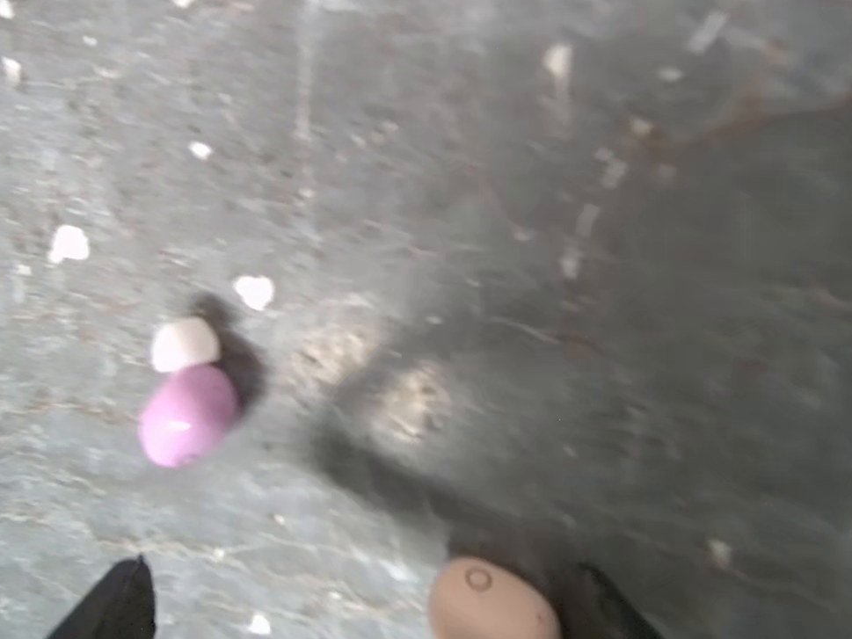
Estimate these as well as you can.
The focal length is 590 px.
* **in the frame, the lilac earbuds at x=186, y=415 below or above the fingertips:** above
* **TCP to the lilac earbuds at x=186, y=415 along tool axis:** 2 centimetres
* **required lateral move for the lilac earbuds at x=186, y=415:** left
